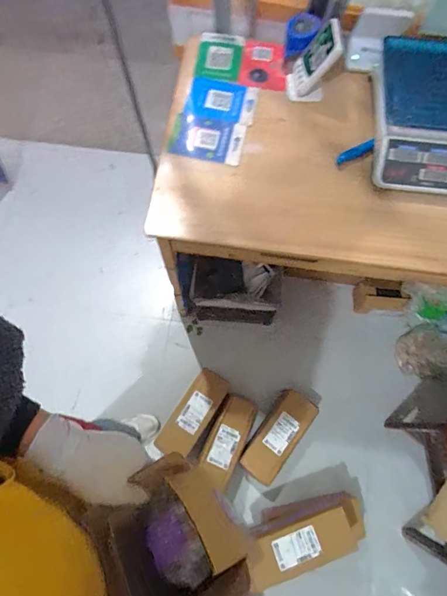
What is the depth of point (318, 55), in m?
0.78
